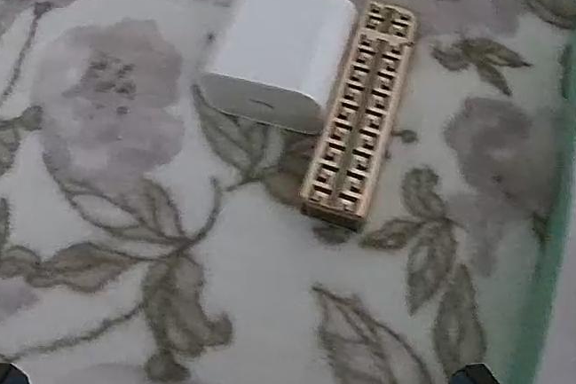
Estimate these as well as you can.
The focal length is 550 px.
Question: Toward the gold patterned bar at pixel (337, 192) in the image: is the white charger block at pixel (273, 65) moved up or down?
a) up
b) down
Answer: b)

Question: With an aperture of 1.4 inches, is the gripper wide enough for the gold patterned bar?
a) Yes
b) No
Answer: a)

